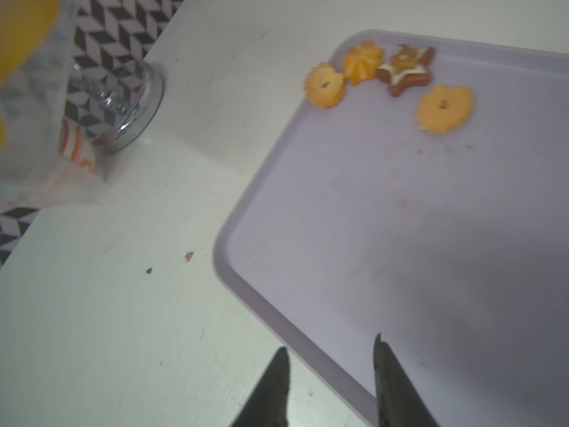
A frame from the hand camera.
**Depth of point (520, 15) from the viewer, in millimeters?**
roughly 192 millimeters

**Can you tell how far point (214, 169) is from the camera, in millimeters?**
roughly 285 millimeters

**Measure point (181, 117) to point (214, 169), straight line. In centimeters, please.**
roughly 12 centimeters

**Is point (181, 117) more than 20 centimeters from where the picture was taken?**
yes

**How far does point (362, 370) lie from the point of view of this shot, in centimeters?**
roughly 15 centimeters

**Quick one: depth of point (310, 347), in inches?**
roughly 7 inches

